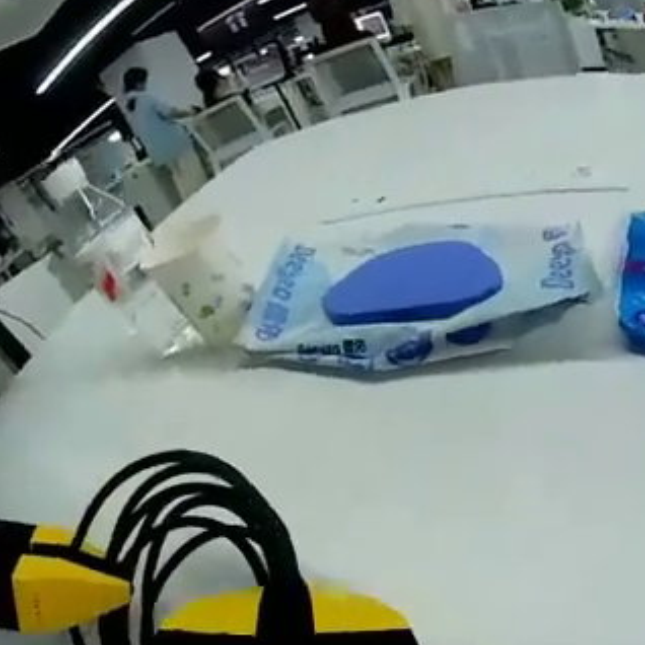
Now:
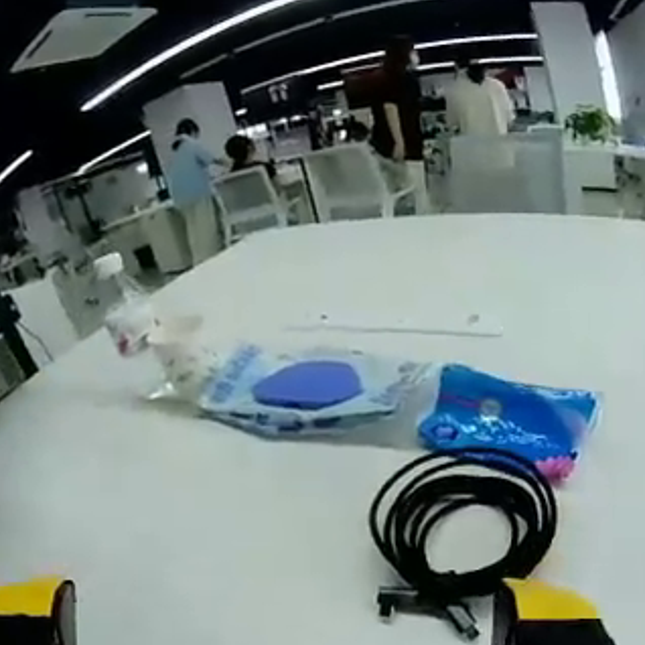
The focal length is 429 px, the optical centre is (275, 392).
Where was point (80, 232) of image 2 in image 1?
[67, 213]
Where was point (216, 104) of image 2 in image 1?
[174, 54]
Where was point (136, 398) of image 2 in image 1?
[148, 359]
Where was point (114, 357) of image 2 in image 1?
[110, 314]
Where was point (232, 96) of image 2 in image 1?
[189, 41]
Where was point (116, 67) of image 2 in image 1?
[63, 41]
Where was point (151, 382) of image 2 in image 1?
[164, 332]
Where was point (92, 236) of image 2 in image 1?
[80, 214]
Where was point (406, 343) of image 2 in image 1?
[524, 208]
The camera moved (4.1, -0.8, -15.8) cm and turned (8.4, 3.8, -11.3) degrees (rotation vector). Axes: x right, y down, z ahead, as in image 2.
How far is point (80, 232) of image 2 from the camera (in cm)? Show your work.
Match in image 1: (67, 213)
Lens distortion: too large to triangulate
Estimated depth ≈ 487.0 cm
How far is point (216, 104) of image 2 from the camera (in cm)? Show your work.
Match in image 1: (174, 54)
Lens distortion: too large to triangulate
Estimated depth ≈ 485.3 cm
